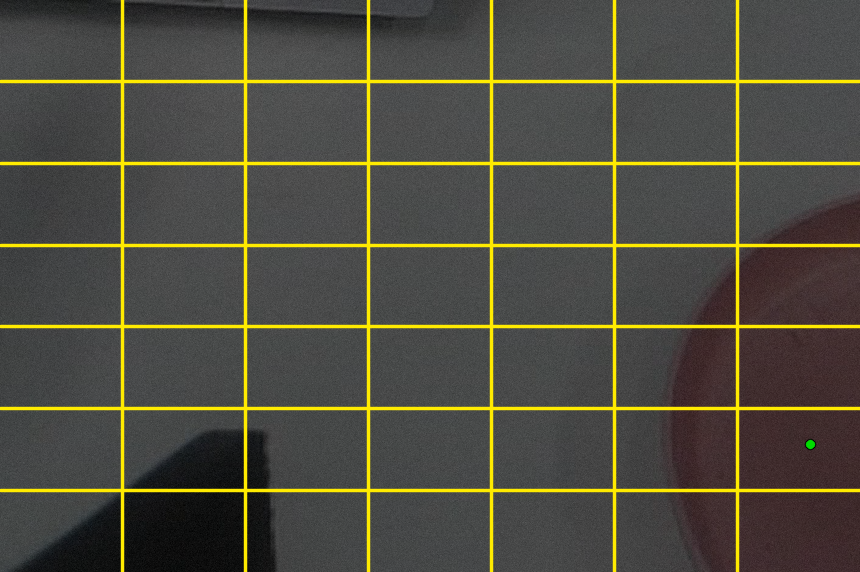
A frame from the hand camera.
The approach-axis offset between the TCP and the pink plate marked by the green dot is 24.3 centimeters.
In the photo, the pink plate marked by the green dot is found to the right of the gripper.
